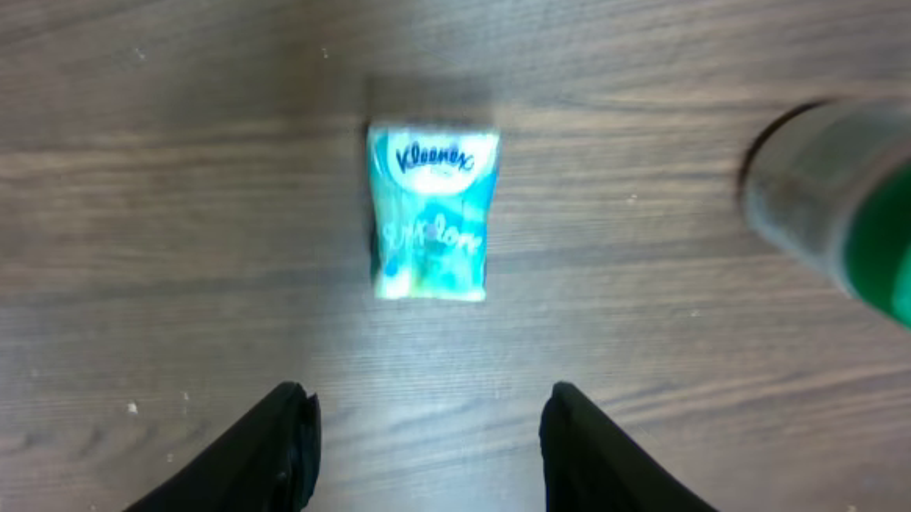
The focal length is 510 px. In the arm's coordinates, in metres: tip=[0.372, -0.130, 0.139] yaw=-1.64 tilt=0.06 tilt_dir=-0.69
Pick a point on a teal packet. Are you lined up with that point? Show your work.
Teal packet: at (434, 165)
Going straight down, the gripper lands at: (401, 201)
Offset right in the image ~ 0.012 m
Offset up in the image ~ 0.015 m
Image right, in the arm's axes = (cos(yaw), sin(yaw)) = (cos(-1.64), sin(-1.64)) = (-0.069, -0.998)
Image up, in the arm's axes = (-sin(yaw), cos(yaw)) = (0.998, -0.069)
Move = offset right * image right + offset up * image up = 0.012 * (-0.069, -0.998) + 0.015 * (0.998, -0.069) = (0.014, -0.013) m
Target = tip + move = (0.372, -0.130) + (0.014, -0.013) = (0.386, -0.143) m
Length of the move = sqrt(0.014**2 + (-0.013)**2) = 0.019 m
Lined up (within 0.02 m)? 0.019 < 0.02, so yes
